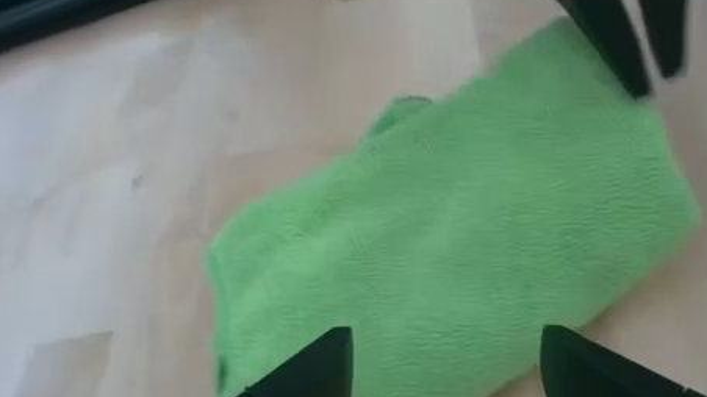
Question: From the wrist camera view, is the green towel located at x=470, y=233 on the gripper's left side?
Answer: No.

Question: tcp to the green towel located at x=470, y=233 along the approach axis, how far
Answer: 5.9 cm.

